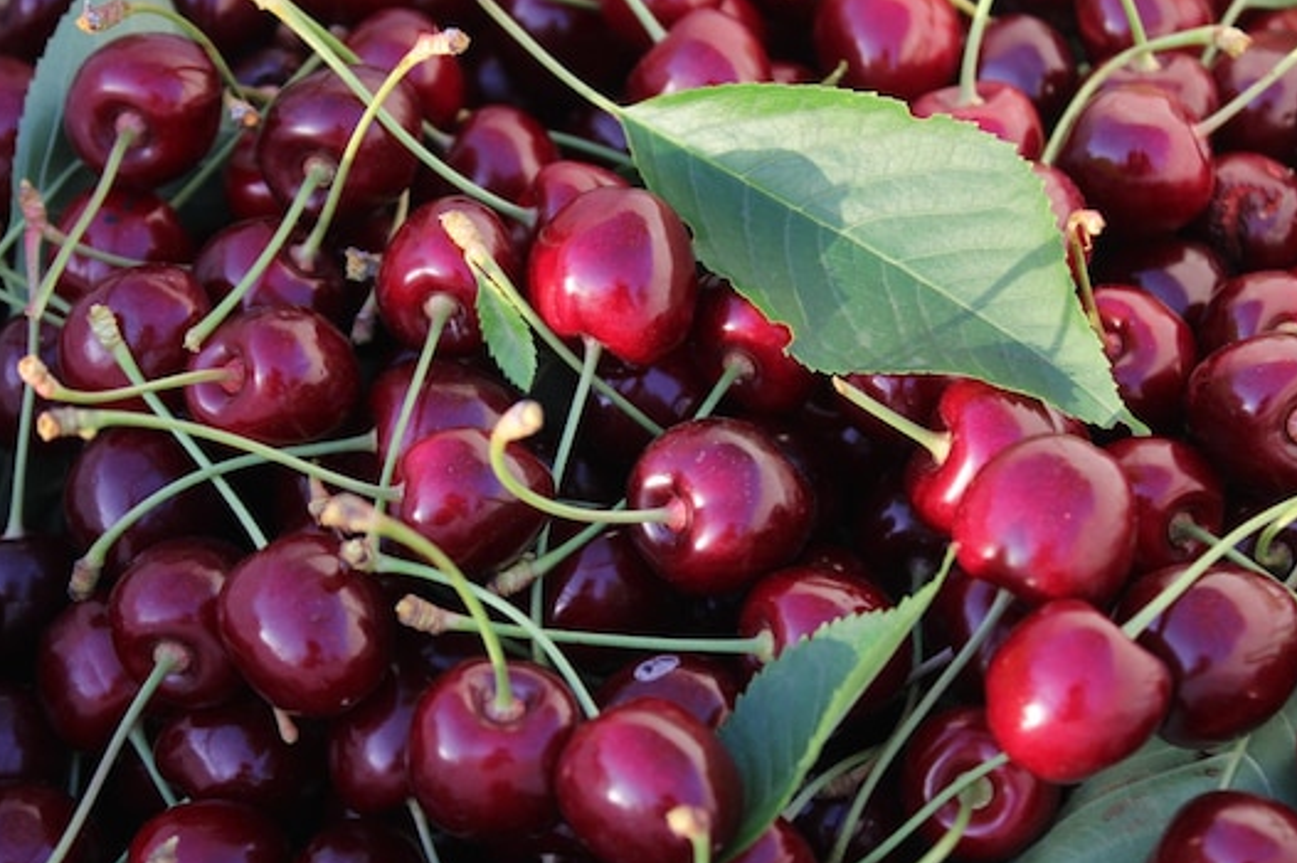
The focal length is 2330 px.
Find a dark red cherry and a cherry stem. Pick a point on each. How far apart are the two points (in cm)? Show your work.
Dark red cherry: at (1221, 649), depth ≈ 29.2 cm
Cherry stem: at (85, 802), depth ≈ 32.2 cm
Gap in the image plane ≈ 15.1 cm
Depth gap = 32.2 − 29.2 = 3.0 cm
Distance = √(gap in the image plane² + depth gap²) = √(15.1² + 3.0²) = 15.4 cm
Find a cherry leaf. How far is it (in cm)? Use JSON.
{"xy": [876, 237], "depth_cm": 32.7}
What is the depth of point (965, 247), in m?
0.324
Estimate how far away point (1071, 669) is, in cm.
28.3
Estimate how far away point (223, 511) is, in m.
0.352
